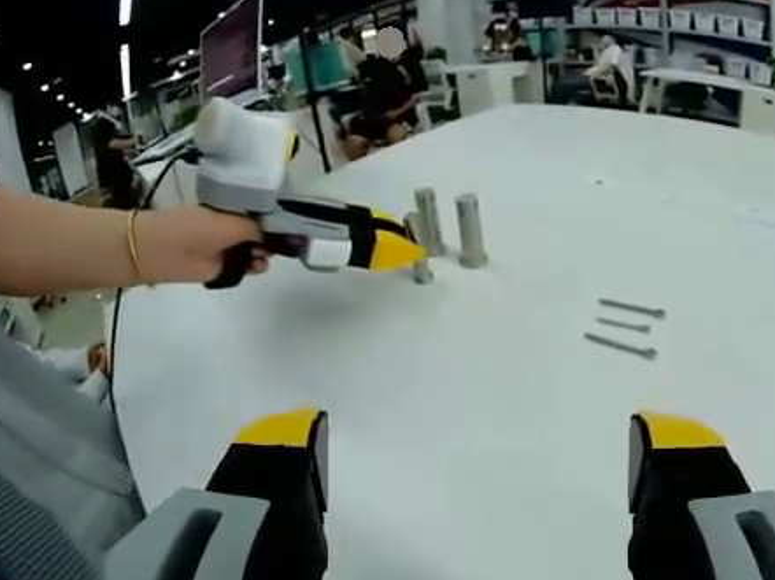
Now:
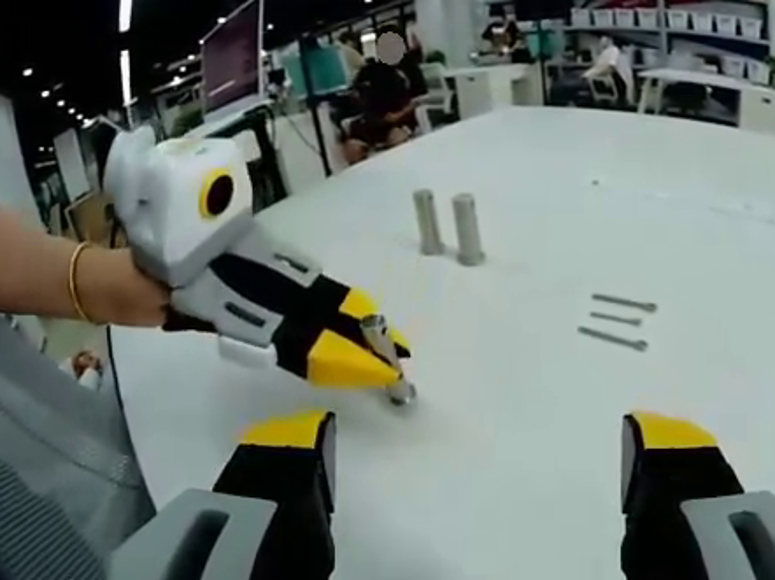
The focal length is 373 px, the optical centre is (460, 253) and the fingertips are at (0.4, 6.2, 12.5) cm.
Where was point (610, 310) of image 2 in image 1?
[617, 316]
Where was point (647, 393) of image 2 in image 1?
[655, 401]
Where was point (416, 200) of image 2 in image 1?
[418, 199]
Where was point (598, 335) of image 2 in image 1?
[605, 342]
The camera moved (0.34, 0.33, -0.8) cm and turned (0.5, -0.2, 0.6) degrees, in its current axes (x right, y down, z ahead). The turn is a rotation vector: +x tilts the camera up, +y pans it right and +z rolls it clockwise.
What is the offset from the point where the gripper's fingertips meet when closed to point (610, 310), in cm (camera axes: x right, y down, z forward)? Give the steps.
Match in image 1: (617, 316)
Lens distortion: small
With the camera's turn undone = (617, 316) rotated by (-0.5, 0.2, -0.6) degrees = (619, 318)
Parallax in x = 619 - 610 = 9 px, too small to triangulate
Estimated depth ≈ 26.6 cm
Right of the camera ≈ 11.4 cm
Down from the camera ≈ 4.4 cm
From the fingertips = (right, down, depth) - fingertips = (11.4, 4.4, 26.6) - (0.4, 6.2, 12.5) = (11.0, -1.8, 14.1) cm
Between the fingers? no
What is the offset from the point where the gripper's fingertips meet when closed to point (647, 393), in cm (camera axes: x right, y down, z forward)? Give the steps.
Match in image 1: (655, 401)
Lens distortion: too large to triangulate
Estimated depth ≈ 19.6 cm
Right of the camera ≈ 11.5 cm
Down from the camera ≈ 8.6 cm
From the fingertips = (right, down, depth) - fingertips = (11.5, 8.6, 19.6) - (0.4, 6.2, 12.5) = (11.1, 2.4, 7.1) cm
Between the fingers? no
